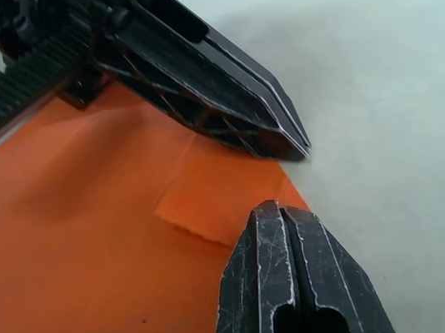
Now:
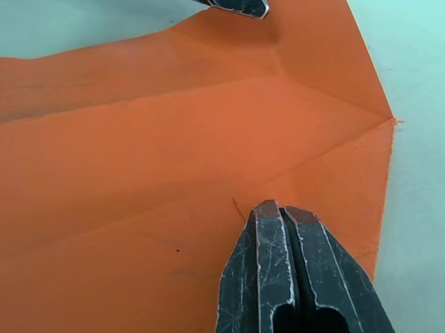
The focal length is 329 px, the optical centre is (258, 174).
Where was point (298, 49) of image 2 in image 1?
hidden
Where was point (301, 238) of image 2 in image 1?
on the gripper
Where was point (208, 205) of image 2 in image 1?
hidden
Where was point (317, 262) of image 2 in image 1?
on the gripper
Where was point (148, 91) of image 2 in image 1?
[131, 192]
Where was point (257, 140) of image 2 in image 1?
hidden
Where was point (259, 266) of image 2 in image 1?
on the gripper
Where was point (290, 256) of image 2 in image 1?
on the gripper
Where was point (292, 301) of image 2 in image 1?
on the gripper
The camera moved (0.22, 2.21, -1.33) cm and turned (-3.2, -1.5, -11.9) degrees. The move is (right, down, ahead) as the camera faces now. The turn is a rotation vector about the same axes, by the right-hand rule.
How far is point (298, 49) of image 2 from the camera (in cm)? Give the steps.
In image 1: hidden, so can't triangulate
Depth by eye ≈ 14.5 cm
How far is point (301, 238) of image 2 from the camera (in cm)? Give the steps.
In image 1: it moves with the camera, so can't triangulate
Depth by eye ≈ 7.1 cm
